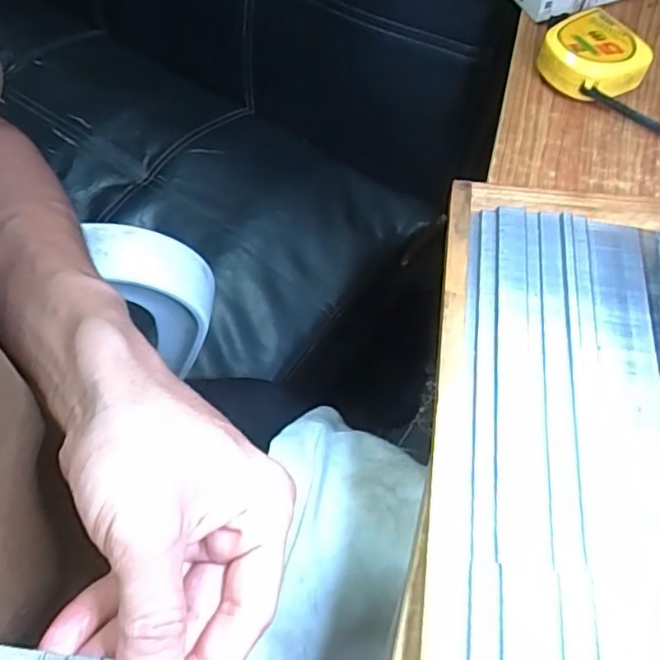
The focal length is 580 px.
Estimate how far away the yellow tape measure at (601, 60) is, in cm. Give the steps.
Opposite edges: (537, 55), (653, 55)
Real size ≈ 8.3 cm
Size in the image = 653 − 537 = 116 px
Depth = focal length × real size ÷ size in the image = 580 × 8.3 ÷ 116 = 41.5 cm
